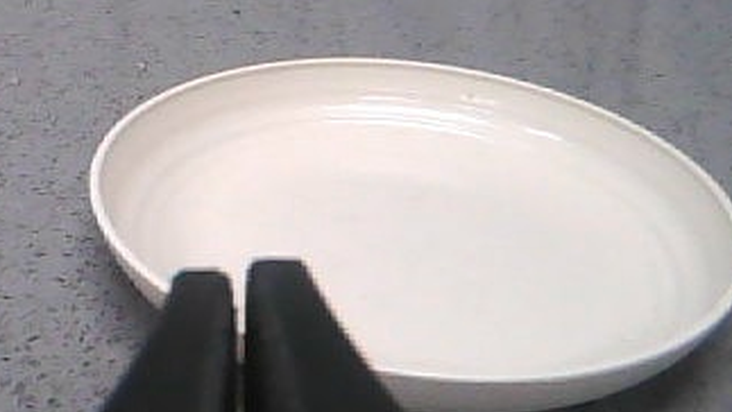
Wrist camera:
I need to center on the round cream-white plate. Shift left or right?
Answer:
right
The round cream-white plate: still ahead of the fingertips after they advance 10 centimetres in the direction they face?
Answer:
yes
